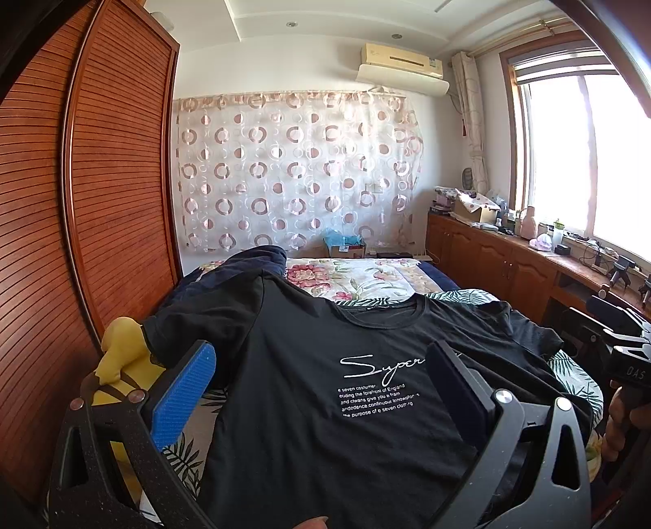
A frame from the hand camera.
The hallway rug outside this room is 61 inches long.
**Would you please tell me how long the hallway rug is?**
61 inches.

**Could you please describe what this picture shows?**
It shows a bedroom seen from a gripper's camera, with a garment spread out on a bed, wooden furniture along the sides and a bright window on the right.

**What distance separates the black T-shirt at (325, 386) from the camera? Answer in inches.**
11.7 in.

**Can you tell if the point at (240, 264) is closer to the camera than the bed at (366, 280)? (Y/N)**
Y.

**how much deeper in the frame is pixel (152, 285) than pixel (122, 263)
Answer in inches.**
9.4 in.

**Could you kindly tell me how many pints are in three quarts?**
There are six pints in three quarts.

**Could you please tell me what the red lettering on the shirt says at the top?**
The lettering is white; it says "Super".

